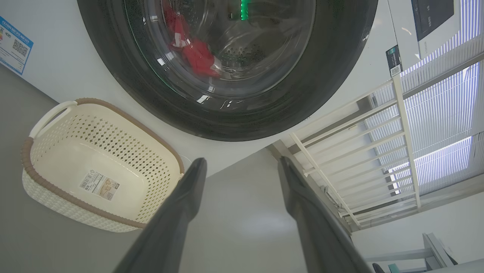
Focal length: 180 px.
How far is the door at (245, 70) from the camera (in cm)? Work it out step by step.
Real size ≈ 45.9 cm
Opposite edges: (109, 70), (351, 70)
Size in the image = 351 - 109 = 242 px
Depth = focal length · real size / size in the image = 180 · 45.9 / 242 = 34.1 cm
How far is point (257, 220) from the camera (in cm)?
98.9
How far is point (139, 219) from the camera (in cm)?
46.5
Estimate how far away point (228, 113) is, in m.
0.425
